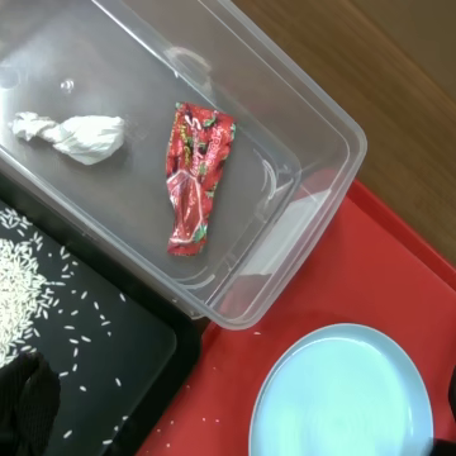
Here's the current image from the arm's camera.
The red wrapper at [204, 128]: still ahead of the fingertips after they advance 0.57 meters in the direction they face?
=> nope
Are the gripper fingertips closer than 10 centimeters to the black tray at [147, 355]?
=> nope
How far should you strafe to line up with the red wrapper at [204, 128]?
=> 4.4 centimeters left
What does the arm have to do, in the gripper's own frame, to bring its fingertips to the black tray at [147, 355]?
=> 8.2 centimeters left, 15.6 centimeters down and 17.2 centimeters forward
